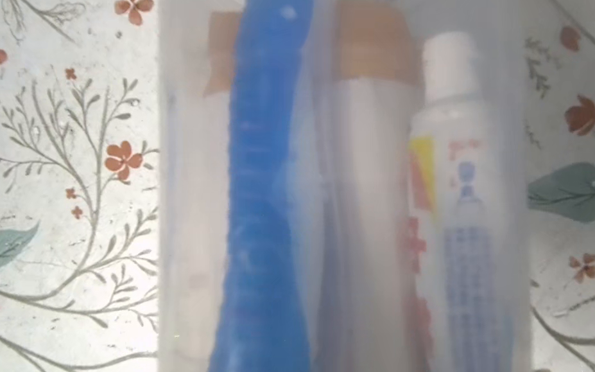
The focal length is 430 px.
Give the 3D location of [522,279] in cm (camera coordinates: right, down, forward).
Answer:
(8.1, 3.1, 14.4)

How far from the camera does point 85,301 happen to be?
0.561 feet

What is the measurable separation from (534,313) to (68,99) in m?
0.181

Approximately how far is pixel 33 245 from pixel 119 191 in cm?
3.8

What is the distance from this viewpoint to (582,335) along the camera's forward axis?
14.4 centimetres

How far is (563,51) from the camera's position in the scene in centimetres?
13.7

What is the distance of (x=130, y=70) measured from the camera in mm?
160

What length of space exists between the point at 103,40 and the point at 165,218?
0.061 meters

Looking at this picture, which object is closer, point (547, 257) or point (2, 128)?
point (547, 257)

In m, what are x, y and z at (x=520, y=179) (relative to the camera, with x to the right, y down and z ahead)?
(0.078, -0.002, 0.141)

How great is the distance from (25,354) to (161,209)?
0.076 meters

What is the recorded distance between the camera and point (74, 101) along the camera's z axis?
0.164 metres

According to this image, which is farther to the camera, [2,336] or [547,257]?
[2,336]

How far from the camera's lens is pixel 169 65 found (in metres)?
0.155

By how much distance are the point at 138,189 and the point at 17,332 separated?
7.0cm

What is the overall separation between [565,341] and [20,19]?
22.0 centimetres

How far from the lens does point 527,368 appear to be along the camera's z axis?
0.483 ft

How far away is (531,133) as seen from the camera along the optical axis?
0.141 m

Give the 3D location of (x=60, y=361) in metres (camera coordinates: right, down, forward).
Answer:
(-0.088, 0.062, 0.175)

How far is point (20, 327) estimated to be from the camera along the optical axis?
17.6cm
